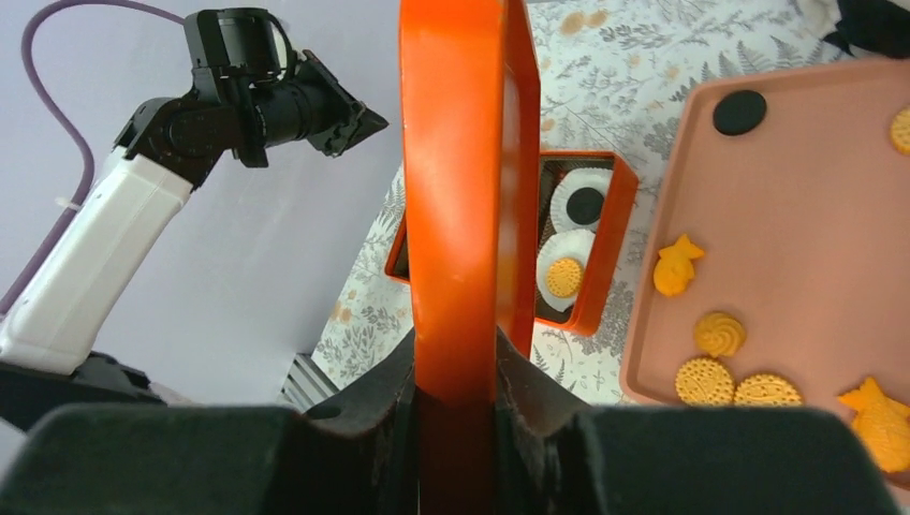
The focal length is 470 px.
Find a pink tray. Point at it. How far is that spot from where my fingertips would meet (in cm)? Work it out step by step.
Where the fingertips would meet: at (456, 320), depth ~ 14.9 cm
Pink tray: at (784, 195), depth ~ 41.9 cm
Forward = object depth - fingertip depth = 41.9 - 14.9 = 27.0 cm
Right of the fingertips ~ 29.7 cm
Down from the fingertips ~ -7.9 cm
Distance = sqrt(forward**2 + right**2 + down**2) = sqrt(27.0**2 + 29.7**2 + (-7.9)**2) = 40.9 cm
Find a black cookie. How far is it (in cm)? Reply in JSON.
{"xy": [740, 109], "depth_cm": 45.2}
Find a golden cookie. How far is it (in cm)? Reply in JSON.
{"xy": [703, 376], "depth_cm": 41.2}
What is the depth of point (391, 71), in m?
0.813
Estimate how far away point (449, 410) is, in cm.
8.9
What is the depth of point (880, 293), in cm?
35.8
